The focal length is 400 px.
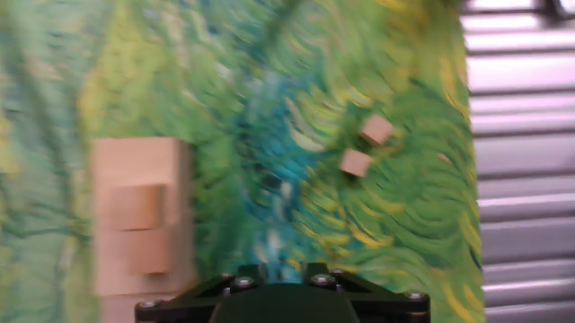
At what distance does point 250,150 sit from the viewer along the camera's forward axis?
0.375 meters

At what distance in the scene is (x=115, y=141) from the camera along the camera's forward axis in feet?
1.031

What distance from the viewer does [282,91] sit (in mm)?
379

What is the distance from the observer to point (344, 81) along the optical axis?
0.381m

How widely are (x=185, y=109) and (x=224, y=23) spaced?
3.44 inches

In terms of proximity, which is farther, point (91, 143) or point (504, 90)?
point (504, 90)

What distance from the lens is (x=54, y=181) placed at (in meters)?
0.363

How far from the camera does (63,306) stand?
36.0cm

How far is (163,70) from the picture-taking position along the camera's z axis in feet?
1.230

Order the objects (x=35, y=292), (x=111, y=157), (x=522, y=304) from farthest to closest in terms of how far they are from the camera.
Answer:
(x=522, y=304), (x=35, y=292), (x=111, y=157)

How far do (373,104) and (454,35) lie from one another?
0.103 metres

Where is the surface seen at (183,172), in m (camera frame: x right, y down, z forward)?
(-0.088, 0.013, 0.334)

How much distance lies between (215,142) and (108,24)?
14.5cm

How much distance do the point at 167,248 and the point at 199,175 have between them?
9.8 cm

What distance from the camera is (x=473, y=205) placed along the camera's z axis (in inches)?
15.09

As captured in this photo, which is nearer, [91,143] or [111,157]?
[111,157]

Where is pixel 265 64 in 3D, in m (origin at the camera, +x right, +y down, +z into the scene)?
(-0.023, -0.087, 0.379)

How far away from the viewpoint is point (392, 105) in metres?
0.382

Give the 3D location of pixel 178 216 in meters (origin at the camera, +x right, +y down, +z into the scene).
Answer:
(-0.086, 0.045, 0.312)

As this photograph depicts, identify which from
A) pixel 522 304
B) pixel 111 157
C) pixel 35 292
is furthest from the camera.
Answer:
pixel 522 304

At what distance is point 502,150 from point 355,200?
0.149 meters

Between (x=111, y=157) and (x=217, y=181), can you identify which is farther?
(x=217, y=181)
